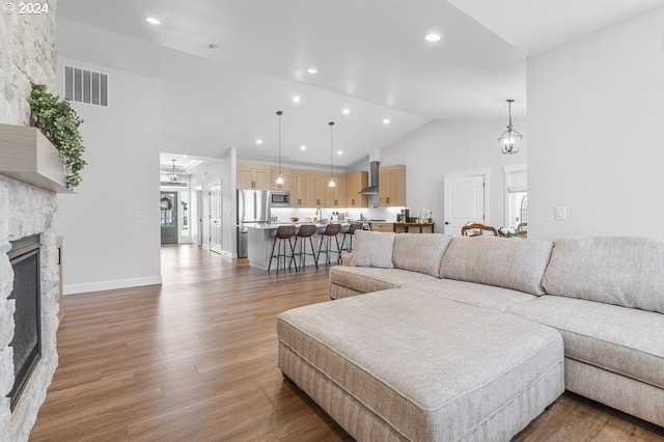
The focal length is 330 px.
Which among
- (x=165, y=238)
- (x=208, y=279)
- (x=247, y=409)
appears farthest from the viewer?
(x=165, y=238)

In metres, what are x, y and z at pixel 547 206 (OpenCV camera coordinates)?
(2.22, -0.14, 3.35)

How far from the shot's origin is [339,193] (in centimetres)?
1009

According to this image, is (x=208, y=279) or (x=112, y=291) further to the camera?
(x=208, y=279)

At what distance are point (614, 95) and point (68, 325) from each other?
552cm

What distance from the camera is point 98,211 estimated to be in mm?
4551

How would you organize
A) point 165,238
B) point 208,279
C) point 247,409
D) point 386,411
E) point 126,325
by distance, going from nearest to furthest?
point 386,411, point 247,409, point 126,325, point 208,279, point 165,238

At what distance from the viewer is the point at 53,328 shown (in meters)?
2.42

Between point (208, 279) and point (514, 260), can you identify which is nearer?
point (514, 260)

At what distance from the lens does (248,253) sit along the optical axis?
23.3 feet

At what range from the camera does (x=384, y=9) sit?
111 inches

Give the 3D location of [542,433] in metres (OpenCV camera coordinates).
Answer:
(1.07, 1.08, 1.66)

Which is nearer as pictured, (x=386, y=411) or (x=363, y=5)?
(x=386, y=411)

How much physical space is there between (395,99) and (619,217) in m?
3.51

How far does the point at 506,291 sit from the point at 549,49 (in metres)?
2.50

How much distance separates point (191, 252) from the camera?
29.8ft

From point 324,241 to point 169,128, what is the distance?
13.0 feet

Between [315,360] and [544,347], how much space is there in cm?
122

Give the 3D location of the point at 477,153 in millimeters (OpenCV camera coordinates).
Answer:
(3038, -1417, 6789)

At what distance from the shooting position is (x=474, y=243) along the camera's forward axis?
308cm

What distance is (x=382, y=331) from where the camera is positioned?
5.92 feet

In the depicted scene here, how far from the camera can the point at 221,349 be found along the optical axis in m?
2.67

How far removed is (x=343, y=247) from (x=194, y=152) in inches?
167
